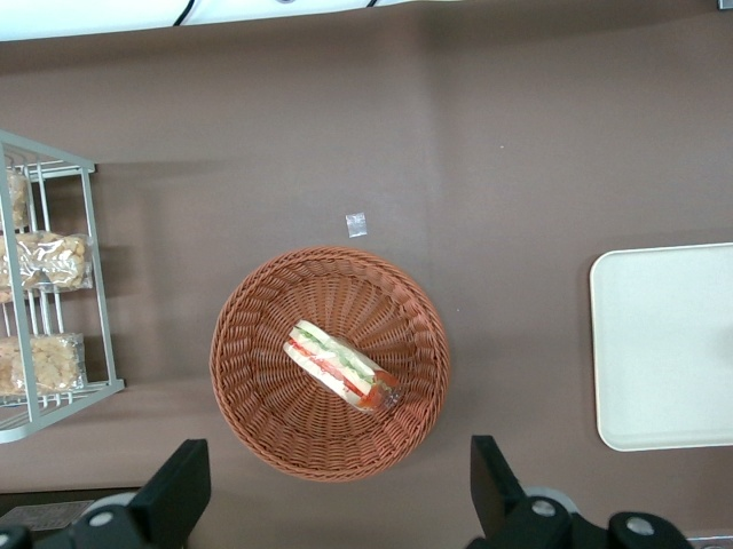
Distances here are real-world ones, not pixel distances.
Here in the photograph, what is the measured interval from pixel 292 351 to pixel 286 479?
0.201m

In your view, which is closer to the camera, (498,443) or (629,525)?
(629,525)

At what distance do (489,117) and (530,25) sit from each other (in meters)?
0.130

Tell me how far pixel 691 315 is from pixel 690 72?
31.4cm

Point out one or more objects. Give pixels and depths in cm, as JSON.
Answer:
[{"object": "sandwich", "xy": [341, 366], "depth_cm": 49.9}, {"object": "basket", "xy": [265, 400], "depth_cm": 59.5}]

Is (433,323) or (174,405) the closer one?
(433,323)

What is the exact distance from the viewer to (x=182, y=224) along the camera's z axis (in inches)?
23.92

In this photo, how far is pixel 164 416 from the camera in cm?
61.7

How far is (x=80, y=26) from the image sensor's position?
0.588 metres

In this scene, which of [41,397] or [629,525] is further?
[41,397]

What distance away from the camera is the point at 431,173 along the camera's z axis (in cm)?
59.0

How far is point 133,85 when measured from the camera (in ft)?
1.983

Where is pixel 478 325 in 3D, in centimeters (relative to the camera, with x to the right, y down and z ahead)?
(14.4, 5.9, 59.3)

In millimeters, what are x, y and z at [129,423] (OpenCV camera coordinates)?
(-337, 200, 620)

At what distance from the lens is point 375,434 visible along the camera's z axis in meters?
0.585

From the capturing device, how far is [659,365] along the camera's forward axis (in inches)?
22.79

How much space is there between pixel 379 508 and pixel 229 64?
0.639 meters

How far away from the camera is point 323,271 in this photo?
574 millimetres
